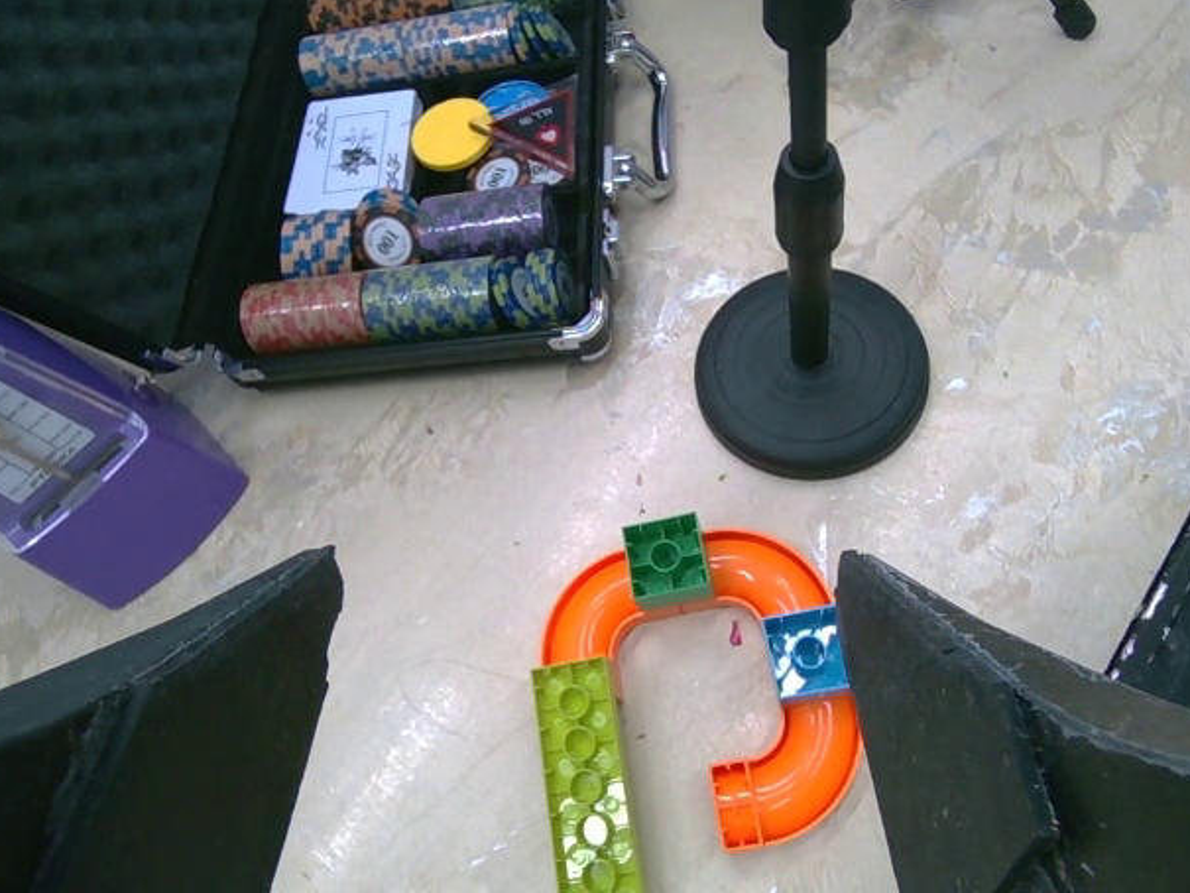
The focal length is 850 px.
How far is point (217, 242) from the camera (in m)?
0.465
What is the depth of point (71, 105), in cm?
42.1
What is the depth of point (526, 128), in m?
0.483
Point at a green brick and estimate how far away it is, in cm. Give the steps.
Position in the image: (593, 838)
Edge pixels: (546, 783), (624, 774)
Size in the image = √((624 - 546)² + (783 - 774)²) = 79 px
True size ≈ 3.1 cm
Distance from the camera = focal length · true size / size in the image = 850 · 3.1 / 79 = 33.4 cm
